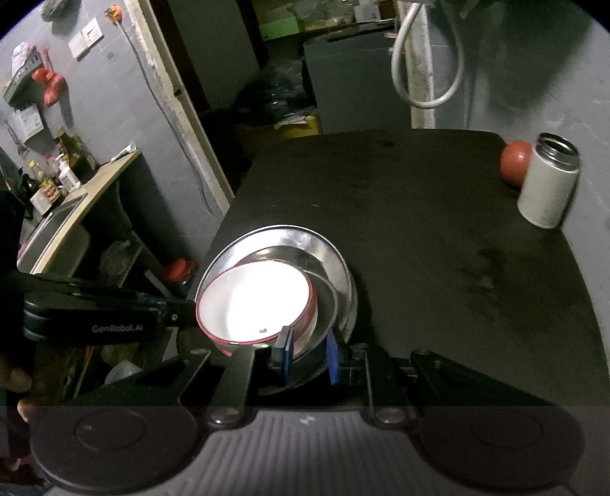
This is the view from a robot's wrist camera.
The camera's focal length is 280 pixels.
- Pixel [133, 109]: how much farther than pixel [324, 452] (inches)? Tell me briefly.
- by 26.1 inches
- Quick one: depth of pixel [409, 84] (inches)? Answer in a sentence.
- It's 24.4 inches away.
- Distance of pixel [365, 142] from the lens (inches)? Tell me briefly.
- Maybe 18.2 inches.
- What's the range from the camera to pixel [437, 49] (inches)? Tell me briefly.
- Depth: 18.9 inches.
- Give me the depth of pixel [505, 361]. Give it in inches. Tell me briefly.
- Roughly 7.8 inches from the viewpoint.
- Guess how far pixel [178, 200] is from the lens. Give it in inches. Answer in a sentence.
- I'd say 40.3 inches.
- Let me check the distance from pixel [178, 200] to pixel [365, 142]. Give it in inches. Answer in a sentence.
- It's about 33.2 inches.
